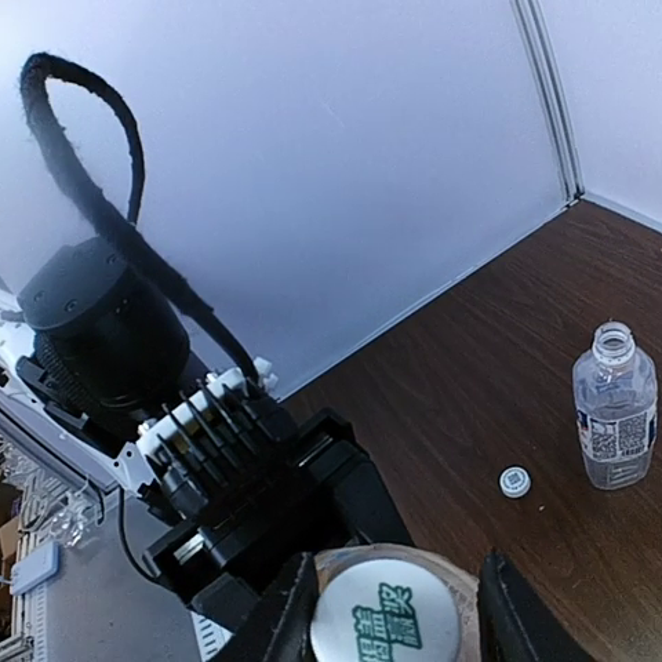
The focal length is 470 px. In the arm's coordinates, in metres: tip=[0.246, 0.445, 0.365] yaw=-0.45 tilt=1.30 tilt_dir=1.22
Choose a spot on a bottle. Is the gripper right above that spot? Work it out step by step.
Bottle: pixel (613, 375)
Spot straight below the gripper: (398, 578)
Gap right in the picture: about 0.100 m
Gap up in the picture: about 0.177 m
Picture right, in the arm's axes = (cos(yaw), sin(yaw)) = (cos(-0.45), sin(-0.45)) = (0.900, -0.435)
Picture up, in the arm's axes = (-sin(yaw), cos(yaw)) = (0.435, 0.900)
Move = gap right * picture right + gap up * picture up = 0.100 * (0.900, -0.435) + 0.177 * (0.435, 0.900) = (0.167, 0.116) m
Goal = tip + move = (0.246, 0.445) + (0.167, 0.116) = (0.413, 0.561) m
Length of the move = sqrt(0.167^2 + 0.116^2) = 0.203 m
Lined up (within 0.02 m)? 0.203 >= 0.02, so no
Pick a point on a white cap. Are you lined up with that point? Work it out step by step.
White cap: pixel (389, 610)
Spot straight below the gripper: (398, 578)
Gap right in the picture: about 0.003 m
Gap up in the picture: about -0.011 m
Picture right, in the arm's axes = (cos(yaw), sin(yaw)) = (cos(-0.45), sin(-0.45)) = (0.900, -0.435)
Picture up, in the arm's axes = (-sin(yaw), cos(yaw)) = (0.435, 0.900)
Move = gap right * picture right + gap up * picture up = 0.003 * (0.900, -0.435) + (-0.011) * (0.435, 0.900) = (-0.002, -0.011) m
Goal = tip + move = (0.246, 0.445) + (-0.002, -0.011) = (0.244, 0.434) m
Length of the move = sqrt((-0.002)^2 + (-0.011)^2) = 0.011 m
Lined up (within 0.02 m)? 0.011 < 0.02, so yes
